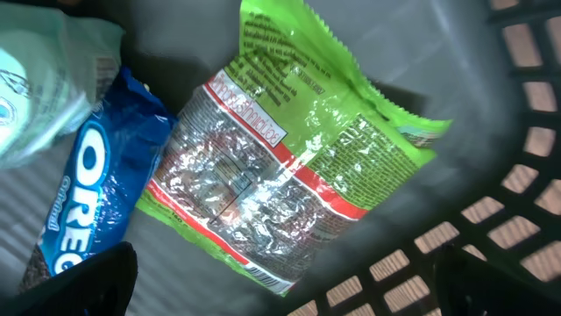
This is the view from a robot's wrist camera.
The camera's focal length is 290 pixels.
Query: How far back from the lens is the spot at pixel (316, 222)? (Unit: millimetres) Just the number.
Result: 166
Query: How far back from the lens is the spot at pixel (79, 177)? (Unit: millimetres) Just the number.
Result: 151
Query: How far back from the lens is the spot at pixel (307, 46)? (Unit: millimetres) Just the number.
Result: 137
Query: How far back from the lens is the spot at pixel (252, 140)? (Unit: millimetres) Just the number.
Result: 156
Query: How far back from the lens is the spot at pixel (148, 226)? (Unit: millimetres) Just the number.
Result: 205
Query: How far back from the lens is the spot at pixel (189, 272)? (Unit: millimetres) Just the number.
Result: 219
